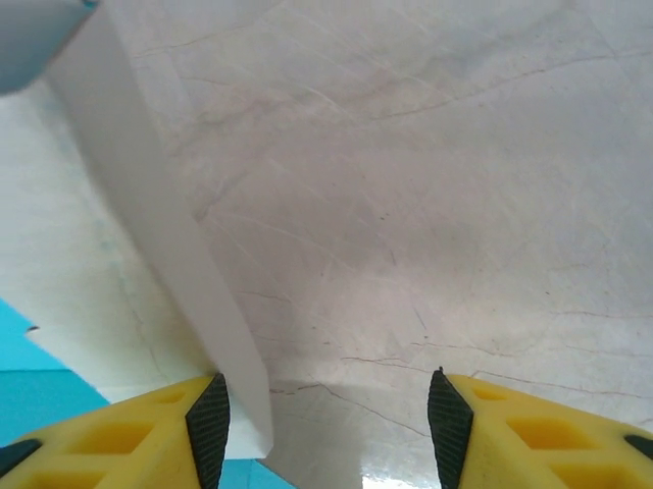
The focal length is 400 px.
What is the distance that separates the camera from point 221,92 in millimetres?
180

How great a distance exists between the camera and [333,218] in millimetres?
165

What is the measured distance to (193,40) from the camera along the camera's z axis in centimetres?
18.5

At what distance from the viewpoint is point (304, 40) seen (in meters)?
0.170

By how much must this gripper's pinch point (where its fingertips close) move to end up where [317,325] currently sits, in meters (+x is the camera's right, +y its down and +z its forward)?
(-0.003, -0.002, 0.073)

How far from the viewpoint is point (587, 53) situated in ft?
0.461

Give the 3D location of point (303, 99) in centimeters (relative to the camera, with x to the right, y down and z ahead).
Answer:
(-0.8, -6.2, 16.9)

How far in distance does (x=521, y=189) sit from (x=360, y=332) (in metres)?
0.081

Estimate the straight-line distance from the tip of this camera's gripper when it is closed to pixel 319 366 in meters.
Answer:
0.074

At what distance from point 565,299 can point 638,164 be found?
2.04 inches

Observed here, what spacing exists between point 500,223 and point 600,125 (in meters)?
0.047

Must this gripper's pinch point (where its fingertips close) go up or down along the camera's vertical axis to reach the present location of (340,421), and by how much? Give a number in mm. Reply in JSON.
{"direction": "down", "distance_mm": 36}

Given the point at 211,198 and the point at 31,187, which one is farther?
the point at 211,198

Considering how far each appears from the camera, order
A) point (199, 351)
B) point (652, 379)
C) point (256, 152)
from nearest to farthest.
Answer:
point (199, 351), point (652, 379), point (256, 152)

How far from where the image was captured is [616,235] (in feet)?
0.450

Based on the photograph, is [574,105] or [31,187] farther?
[574,105]

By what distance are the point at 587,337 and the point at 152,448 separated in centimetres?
14.2

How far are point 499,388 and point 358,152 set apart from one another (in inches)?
4.26

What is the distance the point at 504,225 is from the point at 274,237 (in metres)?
0.091

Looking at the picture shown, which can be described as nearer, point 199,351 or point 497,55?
point 199,351

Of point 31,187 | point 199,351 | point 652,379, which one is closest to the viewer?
point 31,187

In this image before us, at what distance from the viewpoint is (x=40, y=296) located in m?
0.076

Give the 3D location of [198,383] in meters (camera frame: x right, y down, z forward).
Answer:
(-0.026, 0.029, 0.083)

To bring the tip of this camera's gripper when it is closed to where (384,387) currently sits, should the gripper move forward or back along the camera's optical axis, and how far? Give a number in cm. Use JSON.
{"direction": "forward", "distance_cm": 6.5}

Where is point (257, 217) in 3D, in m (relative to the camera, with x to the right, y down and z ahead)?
(-0.028, -0.012, 0.174)

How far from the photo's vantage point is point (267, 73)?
0.174 metres

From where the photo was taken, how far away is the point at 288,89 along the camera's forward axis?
171mm
